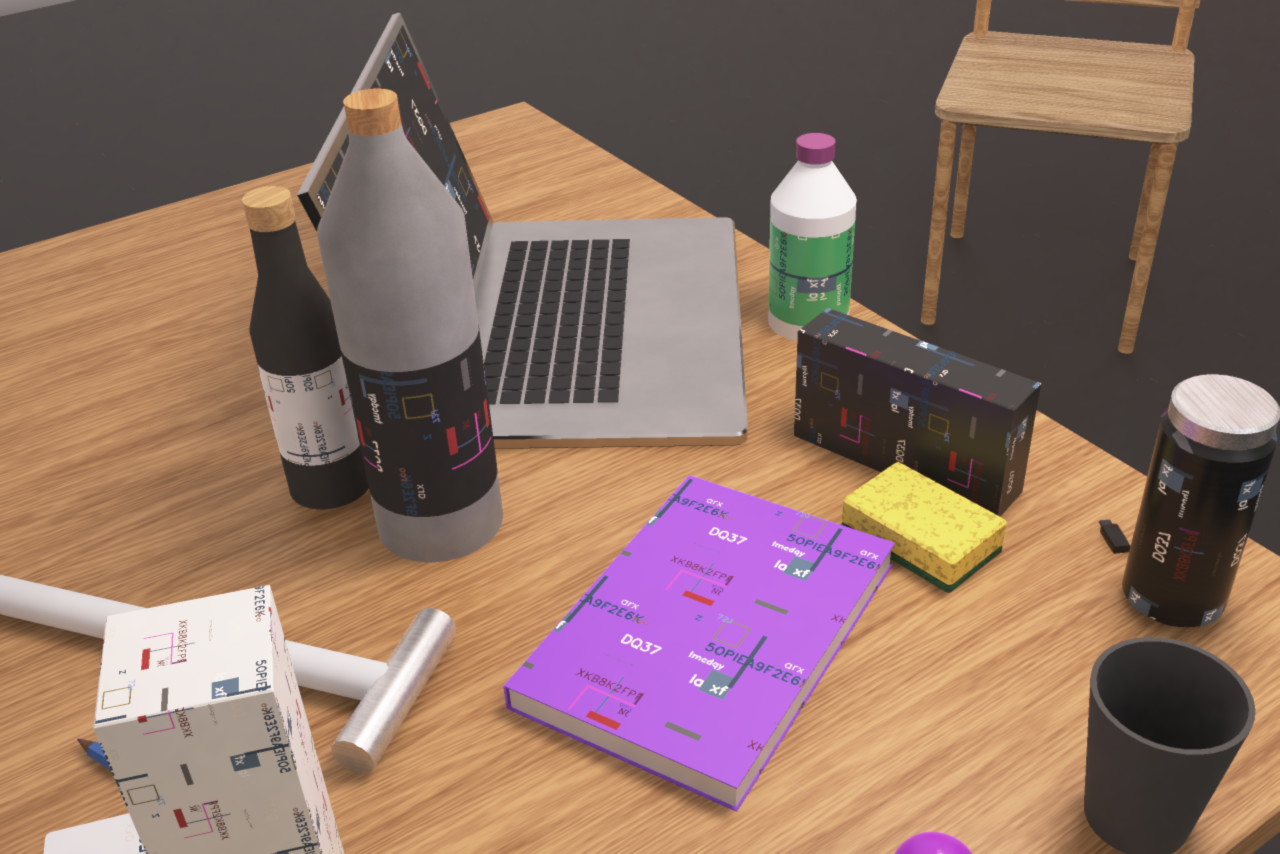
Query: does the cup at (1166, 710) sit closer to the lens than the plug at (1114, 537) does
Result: Yes.
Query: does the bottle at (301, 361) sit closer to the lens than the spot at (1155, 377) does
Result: Yes.
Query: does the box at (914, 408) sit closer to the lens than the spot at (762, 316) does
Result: Yes.
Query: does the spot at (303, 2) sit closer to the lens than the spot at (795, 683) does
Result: No.
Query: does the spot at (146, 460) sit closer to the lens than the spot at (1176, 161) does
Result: Yes.
